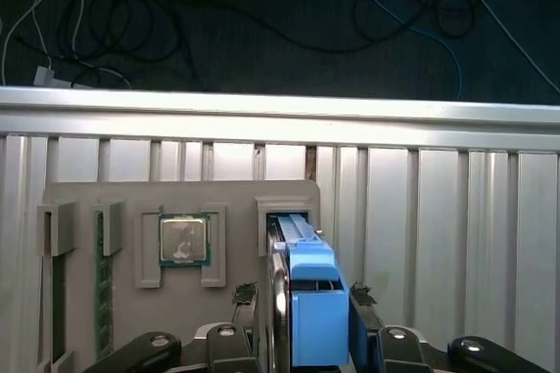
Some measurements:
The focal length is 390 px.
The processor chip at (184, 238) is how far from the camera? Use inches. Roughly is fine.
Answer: 11in
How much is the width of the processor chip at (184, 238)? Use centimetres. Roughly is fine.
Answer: 4cm
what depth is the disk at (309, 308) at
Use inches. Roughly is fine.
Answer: 5in
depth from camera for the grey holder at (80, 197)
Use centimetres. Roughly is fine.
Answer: 29cm
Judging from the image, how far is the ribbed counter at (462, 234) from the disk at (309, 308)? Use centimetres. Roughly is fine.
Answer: 21cm
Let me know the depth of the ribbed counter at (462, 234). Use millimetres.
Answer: 300mm
